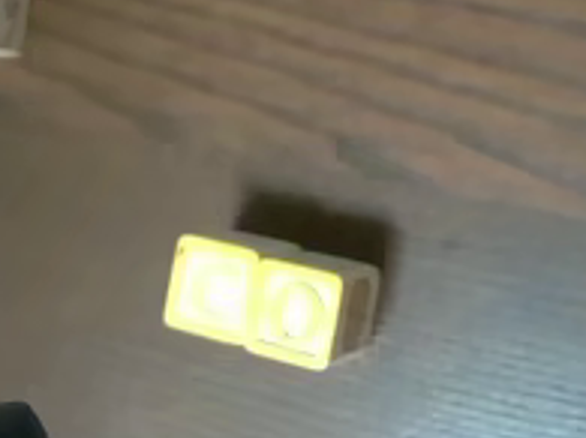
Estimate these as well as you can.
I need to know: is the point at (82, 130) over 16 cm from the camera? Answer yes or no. yes
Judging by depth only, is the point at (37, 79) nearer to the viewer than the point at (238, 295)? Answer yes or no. no
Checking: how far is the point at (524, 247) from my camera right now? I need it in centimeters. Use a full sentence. From the viewpoint of this photo, the point at (524, 247) is 31.0 cm away.
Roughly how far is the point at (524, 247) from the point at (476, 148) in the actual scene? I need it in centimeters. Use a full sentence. The direct distance between the point at (524, 247) and the point at (476, 148) works out to 3.6 cm.
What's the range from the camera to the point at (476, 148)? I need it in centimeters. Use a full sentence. Seen from the camera, the point at (476, 148) lies at a depth of 31.7 cm.
